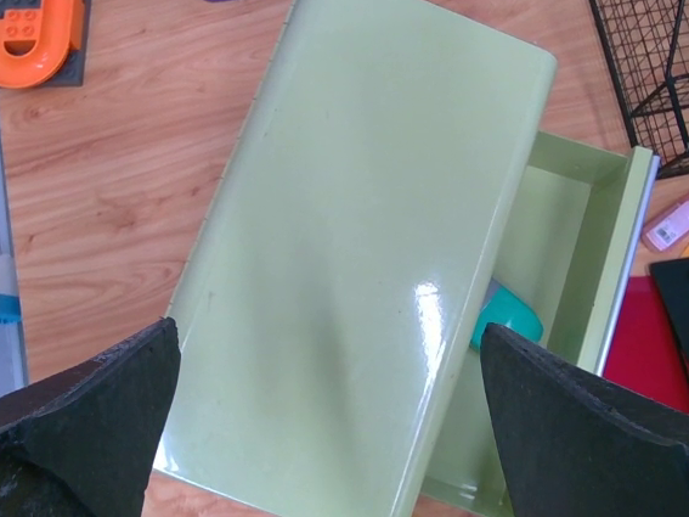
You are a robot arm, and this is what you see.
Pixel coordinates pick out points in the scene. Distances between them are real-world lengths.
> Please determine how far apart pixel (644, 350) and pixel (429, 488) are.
roughly 229 millimetres
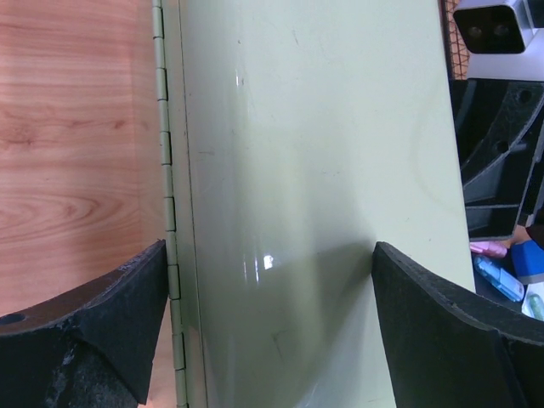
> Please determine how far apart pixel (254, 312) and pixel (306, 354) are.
roughly 24 millimetres
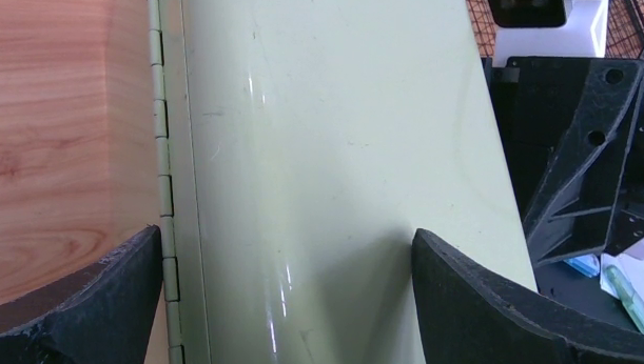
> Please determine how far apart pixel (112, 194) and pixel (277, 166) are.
roughly 191 millimetres
